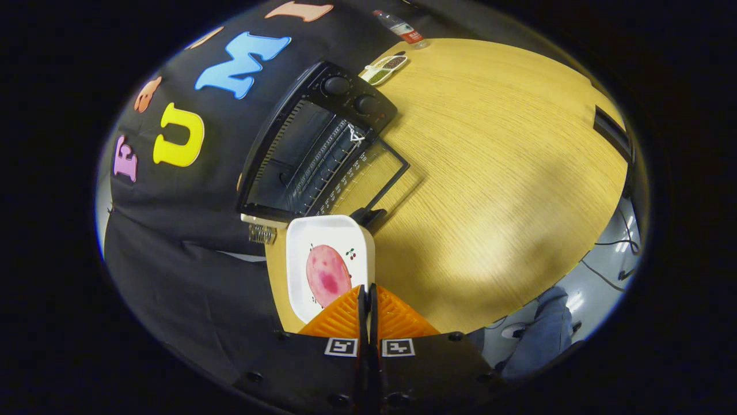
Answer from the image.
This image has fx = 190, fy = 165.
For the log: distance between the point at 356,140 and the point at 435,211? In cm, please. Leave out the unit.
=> 18.1
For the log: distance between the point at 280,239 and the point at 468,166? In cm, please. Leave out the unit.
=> 57.0
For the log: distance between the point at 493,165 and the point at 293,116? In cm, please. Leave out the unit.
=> 28.2
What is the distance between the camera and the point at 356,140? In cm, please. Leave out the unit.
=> 29.1
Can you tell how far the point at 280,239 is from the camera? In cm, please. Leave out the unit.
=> 55.8
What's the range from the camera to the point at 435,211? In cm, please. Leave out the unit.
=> 24.0
